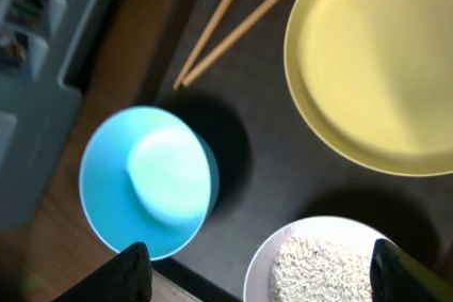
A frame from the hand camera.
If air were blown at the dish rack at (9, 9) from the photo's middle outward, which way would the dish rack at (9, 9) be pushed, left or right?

Left.

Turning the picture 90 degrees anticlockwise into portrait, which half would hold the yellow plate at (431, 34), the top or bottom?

Top.

